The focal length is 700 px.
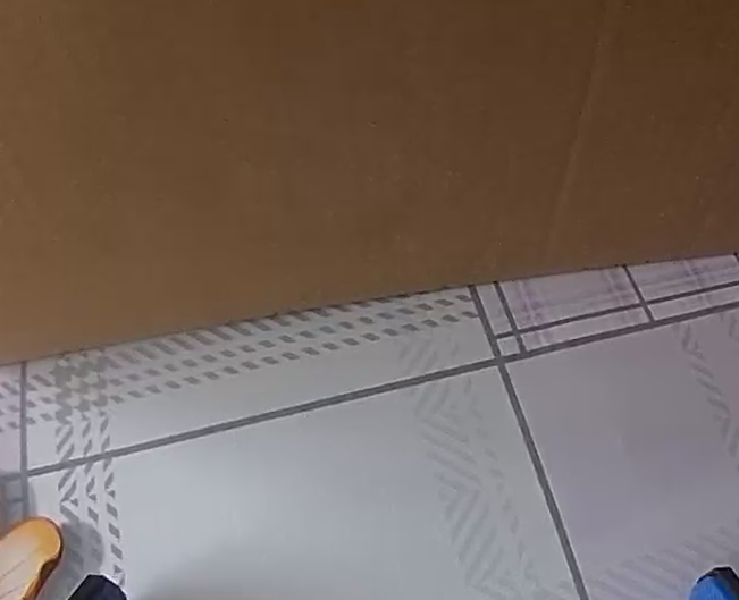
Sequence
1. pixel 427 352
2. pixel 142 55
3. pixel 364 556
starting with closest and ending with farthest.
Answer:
1. pixel 142 55
2. pixel 364 556
3. pixel 427 352

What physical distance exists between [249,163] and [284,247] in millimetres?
22

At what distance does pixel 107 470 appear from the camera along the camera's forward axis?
0.126 metres

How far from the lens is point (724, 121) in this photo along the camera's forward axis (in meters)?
0.108

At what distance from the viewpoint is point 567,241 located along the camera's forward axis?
13.4 centimetres

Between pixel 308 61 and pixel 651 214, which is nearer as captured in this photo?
pixel 308 61

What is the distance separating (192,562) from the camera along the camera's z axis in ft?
0.378

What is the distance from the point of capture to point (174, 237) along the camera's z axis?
11.6cm

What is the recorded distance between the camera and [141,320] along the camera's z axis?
0.442 ft

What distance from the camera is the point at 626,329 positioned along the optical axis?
138mm

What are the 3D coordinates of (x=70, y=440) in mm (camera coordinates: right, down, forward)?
(-61, 27, 130)

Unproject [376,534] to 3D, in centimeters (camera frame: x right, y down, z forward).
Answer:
(0.1, 4.1, 11.7)

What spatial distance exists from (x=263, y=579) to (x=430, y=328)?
0.059 m

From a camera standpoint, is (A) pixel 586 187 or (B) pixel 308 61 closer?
(B) pixel 308 61

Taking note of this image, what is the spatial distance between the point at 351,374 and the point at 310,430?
0.55 inches

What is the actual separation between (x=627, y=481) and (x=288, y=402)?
66mm

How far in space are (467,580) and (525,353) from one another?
0.047 m

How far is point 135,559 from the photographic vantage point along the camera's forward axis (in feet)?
0.380

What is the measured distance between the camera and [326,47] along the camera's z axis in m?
0.088

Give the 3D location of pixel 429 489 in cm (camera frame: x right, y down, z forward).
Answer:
(1.1, 3.4, 12.1)

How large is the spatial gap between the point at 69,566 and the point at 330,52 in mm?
100

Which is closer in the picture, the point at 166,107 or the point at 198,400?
the point at 166,107

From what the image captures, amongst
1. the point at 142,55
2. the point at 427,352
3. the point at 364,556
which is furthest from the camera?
the point at 427,352
